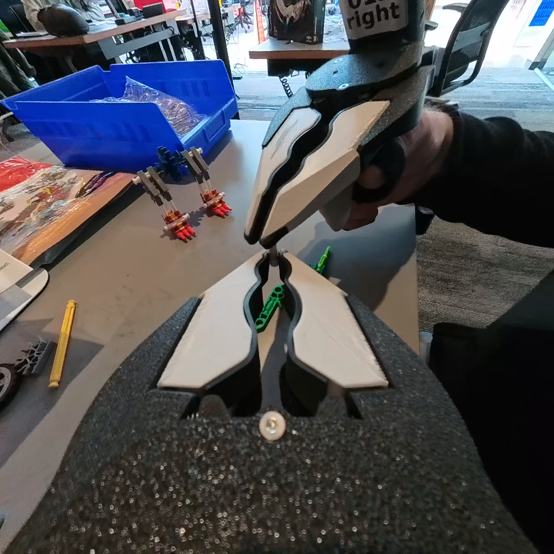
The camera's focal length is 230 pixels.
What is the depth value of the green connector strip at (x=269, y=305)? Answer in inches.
8.4in
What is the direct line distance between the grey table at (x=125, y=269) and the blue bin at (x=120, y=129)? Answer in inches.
8.9in
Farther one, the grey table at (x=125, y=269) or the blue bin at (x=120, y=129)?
the blue bin
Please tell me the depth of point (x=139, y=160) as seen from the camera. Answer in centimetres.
37.8cm
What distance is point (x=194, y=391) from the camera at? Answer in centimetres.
6.2cm
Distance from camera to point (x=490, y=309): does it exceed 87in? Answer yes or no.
no
